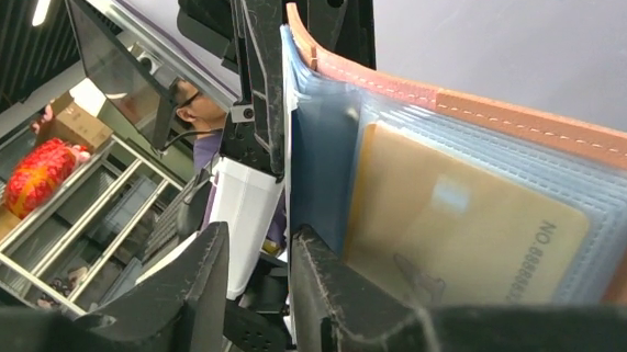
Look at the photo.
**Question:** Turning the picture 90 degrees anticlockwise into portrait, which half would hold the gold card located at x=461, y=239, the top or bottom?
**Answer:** Top.

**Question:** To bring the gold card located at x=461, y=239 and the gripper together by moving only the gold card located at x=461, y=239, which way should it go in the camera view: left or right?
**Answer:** Left.

